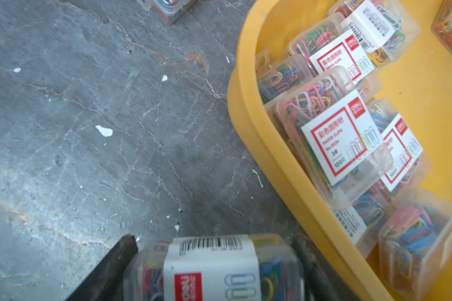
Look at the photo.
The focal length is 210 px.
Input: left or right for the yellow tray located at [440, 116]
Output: right
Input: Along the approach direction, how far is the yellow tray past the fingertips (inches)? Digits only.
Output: 5.3
